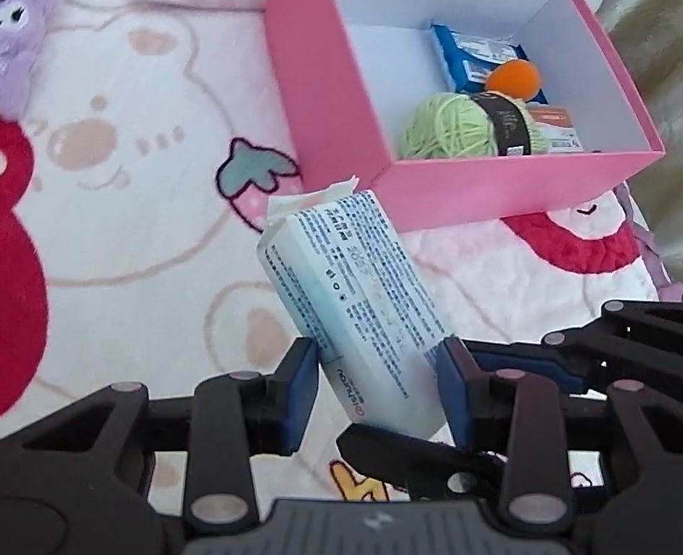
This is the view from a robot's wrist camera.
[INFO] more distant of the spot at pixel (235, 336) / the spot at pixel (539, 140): The spot at pixel (539, 140).
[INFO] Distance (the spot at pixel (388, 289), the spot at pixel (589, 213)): 39.4 cm.
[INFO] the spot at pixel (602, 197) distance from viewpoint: 49.6 cm.
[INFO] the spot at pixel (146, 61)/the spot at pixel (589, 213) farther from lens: The spot at pixel (589, 213).
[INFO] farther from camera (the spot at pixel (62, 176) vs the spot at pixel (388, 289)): The spot at pixel (62, 176).
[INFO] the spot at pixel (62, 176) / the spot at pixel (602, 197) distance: 47.8 cm.
